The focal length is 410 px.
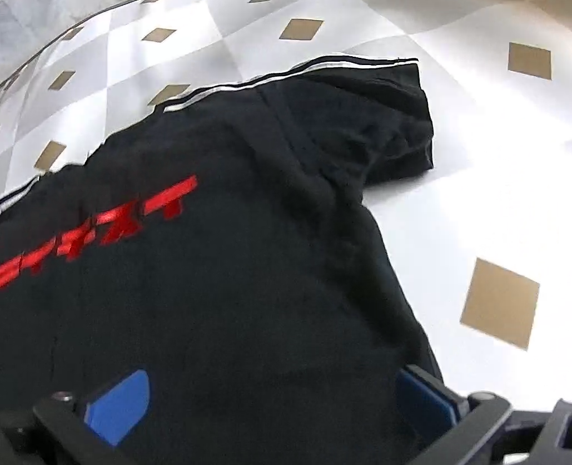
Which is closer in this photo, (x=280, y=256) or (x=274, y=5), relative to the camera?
(x=280, y=256)

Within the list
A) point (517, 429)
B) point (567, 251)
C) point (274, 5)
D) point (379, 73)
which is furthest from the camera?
point (274, 5)

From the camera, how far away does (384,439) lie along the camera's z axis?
0.610 feet

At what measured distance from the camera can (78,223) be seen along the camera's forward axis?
1.044 feet

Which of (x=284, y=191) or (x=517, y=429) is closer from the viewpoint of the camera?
(x=517, y=429)

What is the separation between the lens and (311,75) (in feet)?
1.125

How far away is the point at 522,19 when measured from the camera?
352 millimetres

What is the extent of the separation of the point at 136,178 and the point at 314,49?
0.229 m

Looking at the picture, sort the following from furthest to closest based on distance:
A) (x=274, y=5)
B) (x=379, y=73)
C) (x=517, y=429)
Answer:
(x=274, y=5) > (x=379, y=73) > (x=517, y=429)

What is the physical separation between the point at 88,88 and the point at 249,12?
0.255 metres

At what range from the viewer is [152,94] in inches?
18.65

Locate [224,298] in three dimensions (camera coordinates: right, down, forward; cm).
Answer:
(-3.8, 4.0, 25.1)

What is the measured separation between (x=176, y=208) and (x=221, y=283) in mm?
76

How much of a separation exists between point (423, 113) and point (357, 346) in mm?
179

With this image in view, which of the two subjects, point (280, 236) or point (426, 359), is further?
point (280, 236)

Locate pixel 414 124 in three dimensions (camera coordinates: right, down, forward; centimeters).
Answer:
(9.4, -8.0, 28.5)

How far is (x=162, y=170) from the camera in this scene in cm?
31.7

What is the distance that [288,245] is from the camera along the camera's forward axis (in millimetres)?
261

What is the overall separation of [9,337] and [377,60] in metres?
0.395

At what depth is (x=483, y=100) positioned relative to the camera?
0.305 metres

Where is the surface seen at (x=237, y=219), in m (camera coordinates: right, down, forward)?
(-0.033, -0.009, 0.280)

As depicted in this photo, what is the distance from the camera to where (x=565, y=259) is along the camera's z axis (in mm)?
216

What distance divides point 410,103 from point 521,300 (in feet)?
0.545
